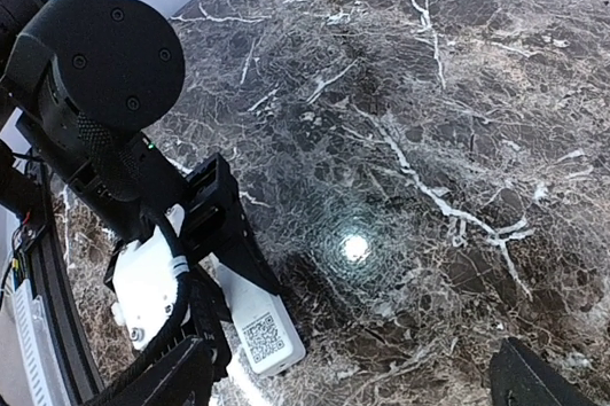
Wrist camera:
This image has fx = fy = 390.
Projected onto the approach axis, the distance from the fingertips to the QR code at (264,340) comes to 4.1 in.
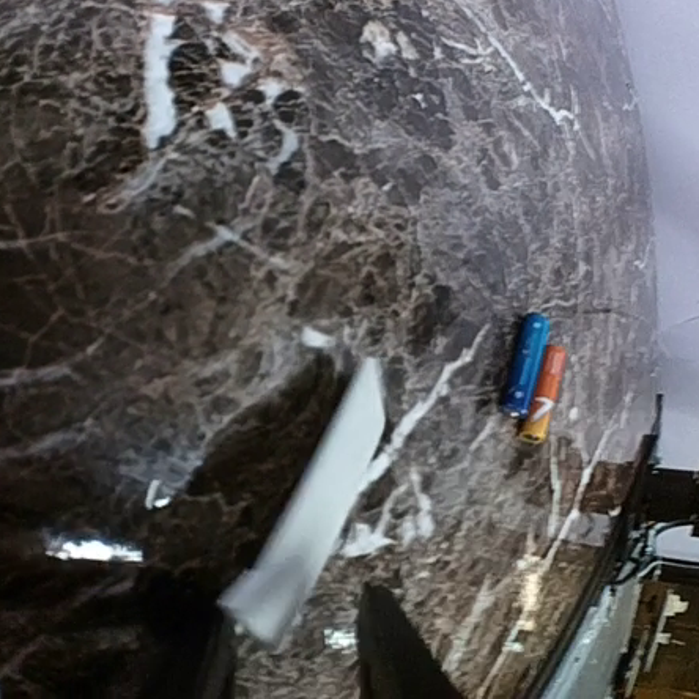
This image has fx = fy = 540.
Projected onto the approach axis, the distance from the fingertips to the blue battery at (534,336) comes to 4.3 in.
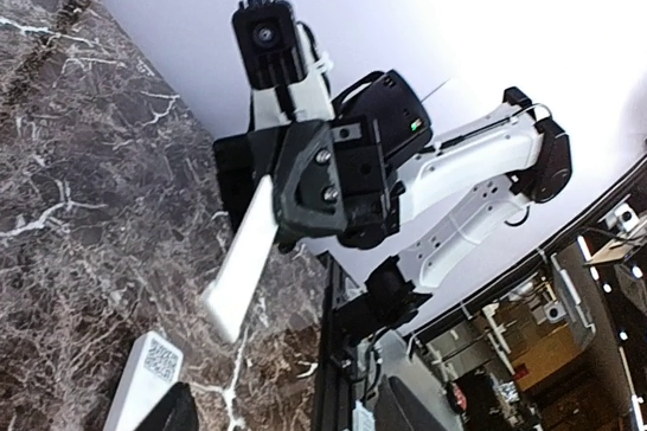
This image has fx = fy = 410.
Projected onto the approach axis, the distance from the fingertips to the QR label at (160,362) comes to 5.0 in.
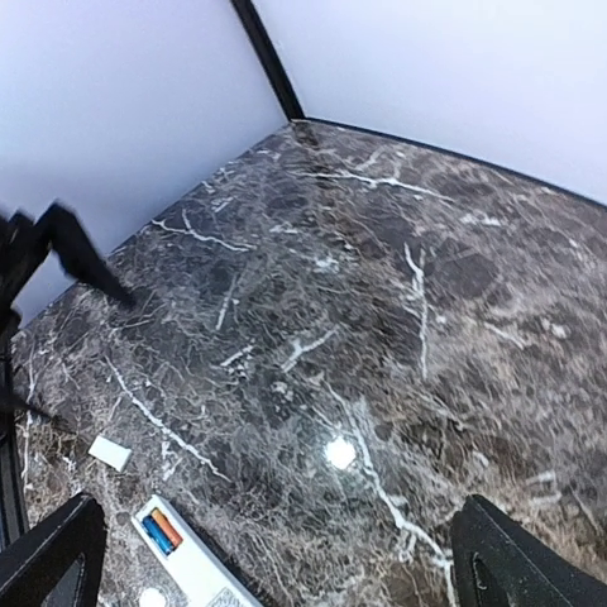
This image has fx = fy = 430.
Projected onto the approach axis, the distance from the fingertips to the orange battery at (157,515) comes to 6.3 in.
